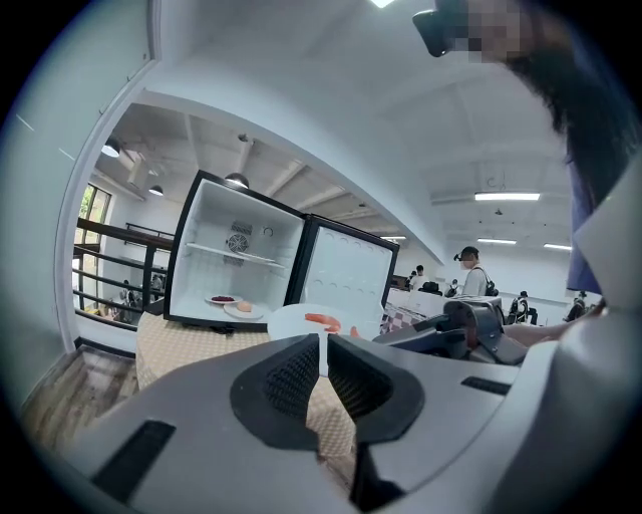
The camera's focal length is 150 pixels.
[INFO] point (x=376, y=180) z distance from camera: 210.5 cm
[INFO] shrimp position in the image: (x=323, y=321)
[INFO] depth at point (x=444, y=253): 474.4 cm
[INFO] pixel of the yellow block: yellow block not visible
